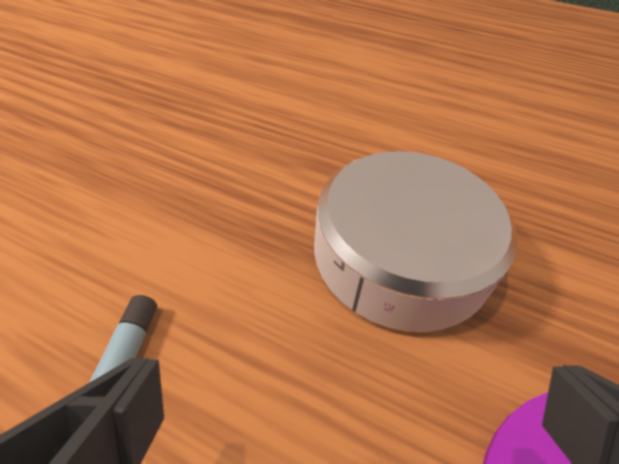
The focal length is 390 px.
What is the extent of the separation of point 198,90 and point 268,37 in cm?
10.9

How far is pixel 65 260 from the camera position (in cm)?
18.1

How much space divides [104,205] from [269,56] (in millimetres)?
198

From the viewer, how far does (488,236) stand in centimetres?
15.5

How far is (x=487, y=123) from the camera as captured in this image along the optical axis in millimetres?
274

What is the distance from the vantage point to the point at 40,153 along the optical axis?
0.760 feet

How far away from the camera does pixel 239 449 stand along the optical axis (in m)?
0.132

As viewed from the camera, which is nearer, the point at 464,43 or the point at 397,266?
the point at 397,266

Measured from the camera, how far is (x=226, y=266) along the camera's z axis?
18.3 centimetres

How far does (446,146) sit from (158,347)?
0.207 meters

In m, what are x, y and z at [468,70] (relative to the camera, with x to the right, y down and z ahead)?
(0.135, -0.137, 0.327)

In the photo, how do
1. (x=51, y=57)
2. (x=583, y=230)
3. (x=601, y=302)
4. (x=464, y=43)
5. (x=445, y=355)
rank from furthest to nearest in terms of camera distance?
(x=464, y=43) → (x=51, y=57) → (x=583, y=230) → (x=601, y=302) → (x=445, y=355)

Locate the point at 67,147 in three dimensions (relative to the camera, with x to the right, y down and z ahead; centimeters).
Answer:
(-14.8, -5.2, 23.6)

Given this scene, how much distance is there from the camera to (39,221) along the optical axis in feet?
0.643

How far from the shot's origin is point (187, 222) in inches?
7.86

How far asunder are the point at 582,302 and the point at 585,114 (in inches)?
7.13

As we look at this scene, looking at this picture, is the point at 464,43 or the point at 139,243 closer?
the point at 139,243

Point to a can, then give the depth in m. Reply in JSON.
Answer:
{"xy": [412, 241], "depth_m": 0.151}
